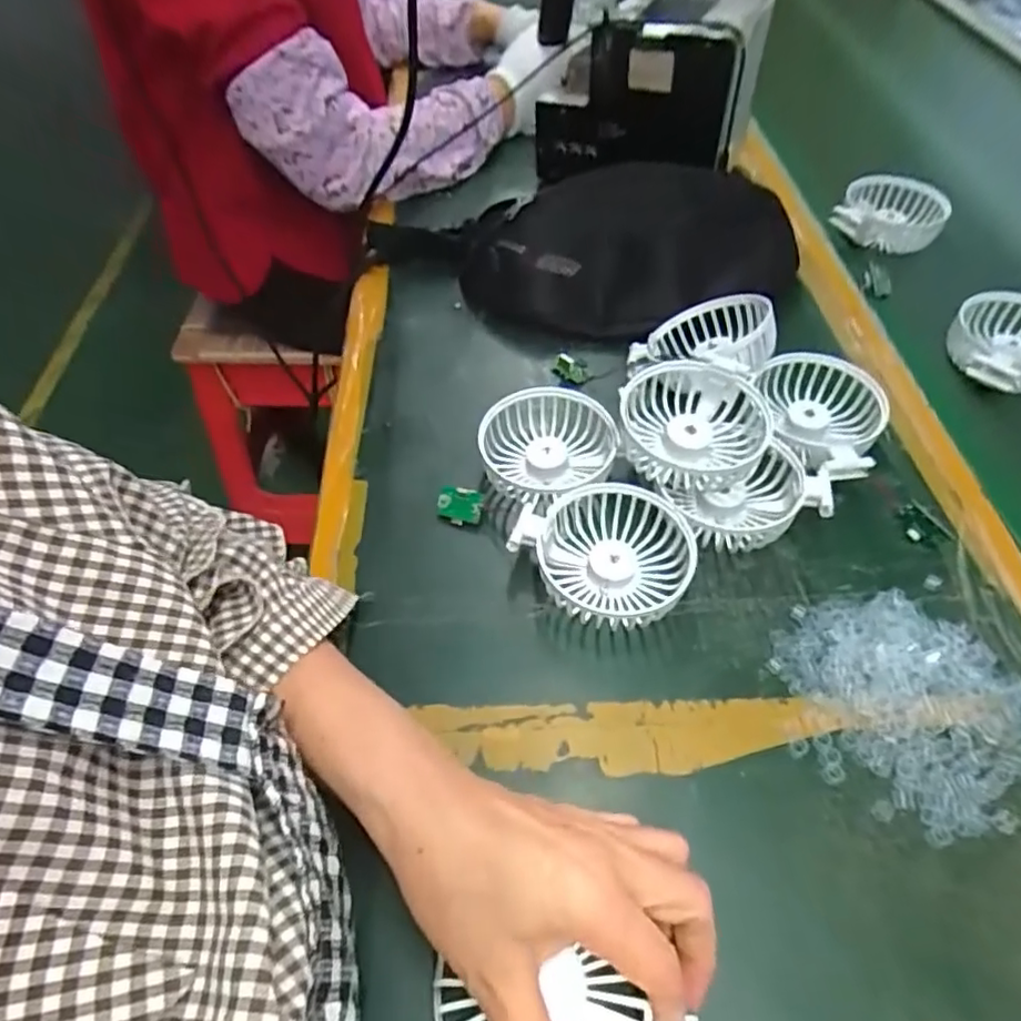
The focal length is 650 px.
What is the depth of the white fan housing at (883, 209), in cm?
60.7
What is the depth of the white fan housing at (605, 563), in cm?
39.0
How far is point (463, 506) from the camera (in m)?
0.43
